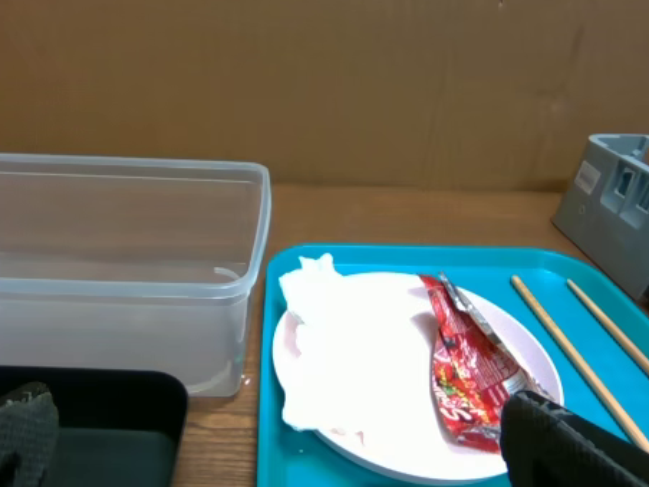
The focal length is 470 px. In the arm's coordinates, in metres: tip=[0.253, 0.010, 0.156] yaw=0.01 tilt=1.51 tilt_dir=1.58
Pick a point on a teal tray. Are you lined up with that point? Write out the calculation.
Teal tray: pixel (306, 473)
Spot straight below the gripper: below the picture
Error right in the picture ≈ 0.022 m
Error up in the picture ≈ 0.096 m
Picture right, in the arm's axes = (cos(yaw), sin(yaw)) = (cos(0.01), sin(0.01)) = (1.000, 0.010)
Picture up, in the arm's axes = (-sin(yaw), cos(yaw)) = (-0.010, 1.000)
Move = error right · picture right + error up · picture up = 0.022 · (1.000, 0.010) + 0.096 · (-0.010, 1.000) = (0.021, 0.096) m
Goal = tip + move = (0.253, 0.010) + (0.021, 0.096) = (0.274, 0.106) m
Distance to move = √(0.021² + 0.096²) = 0.098 m
Lined up (within 0.02 m)? 0.098 ≥ 0.02, so no
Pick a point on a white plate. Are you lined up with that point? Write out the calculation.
White plate: pixel (405, 450)
Spot straight below the gripper: below the picture
Error right in the picture ≈ 0.078 m
Error up in the picture ≈ 0.107 m
Picture right, in the arm's axes = (cos(yaw), sin(yaw)) = (cos(0.01), sin(0.01)) = (1.000, 0.010)
Picture up, in the arm's axes = (-sin(yaw), cos(yaw)) = (-0.010, 1.000)
Move = error right · picture right + error up · picture up = 0.078 · (1.000, 0.010) + 0.107 · (-0.010, 1.000) = (0.077, 0.108) m
Goal = tip + move = (0.253, 0.010) + (0.077, 0.108) = (0.330, 0.118) m
Distance to move = √(0.077² + 0.108²) = 0.133 m
Lined up (within 0.02 m)? 0.133 ≥ 0.02, so no
